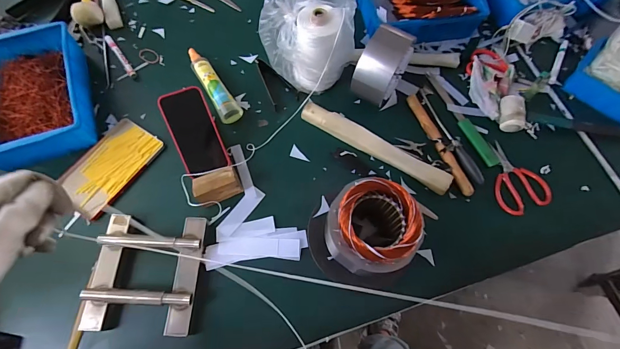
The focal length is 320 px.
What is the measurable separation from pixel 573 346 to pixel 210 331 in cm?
130.7

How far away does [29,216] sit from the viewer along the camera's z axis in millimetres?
248

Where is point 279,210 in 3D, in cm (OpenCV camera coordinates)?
(-6.1, 7.1, 63.6)

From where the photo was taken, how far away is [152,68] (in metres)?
0.756

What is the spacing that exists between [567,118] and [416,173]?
355 mm

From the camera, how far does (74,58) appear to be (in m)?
0.693

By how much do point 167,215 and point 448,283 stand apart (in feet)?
1.769

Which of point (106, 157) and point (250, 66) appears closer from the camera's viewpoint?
point (106, 157)

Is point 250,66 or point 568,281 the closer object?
point 250,66

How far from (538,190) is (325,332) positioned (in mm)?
497

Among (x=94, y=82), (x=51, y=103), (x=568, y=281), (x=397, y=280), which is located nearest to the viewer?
(x=397, y=280)

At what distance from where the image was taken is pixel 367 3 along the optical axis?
764mm

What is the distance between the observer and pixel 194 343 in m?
0.540

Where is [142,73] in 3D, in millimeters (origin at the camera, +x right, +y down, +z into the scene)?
(-386, -234, 749)

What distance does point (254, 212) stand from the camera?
0.630 metres

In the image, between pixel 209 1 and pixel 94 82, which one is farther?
pixel 209 1

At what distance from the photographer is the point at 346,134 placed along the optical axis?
0.672m

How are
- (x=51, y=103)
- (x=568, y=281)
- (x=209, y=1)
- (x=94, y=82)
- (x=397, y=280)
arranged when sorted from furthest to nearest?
(x=568, y=281) → (x=209, y=1) → (x=94, y=82) → (x=51, y=103) → (x=397, y=280)

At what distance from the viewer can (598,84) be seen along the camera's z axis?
0.681 metres

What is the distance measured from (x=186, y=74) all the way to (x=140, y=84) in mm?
107

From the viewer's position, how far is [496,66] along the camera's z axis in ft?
2.443

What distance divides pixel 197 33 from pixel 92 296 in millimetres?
609

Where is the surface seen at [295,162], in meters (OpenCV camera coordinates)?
(-0.030, -0.025, 0.673)
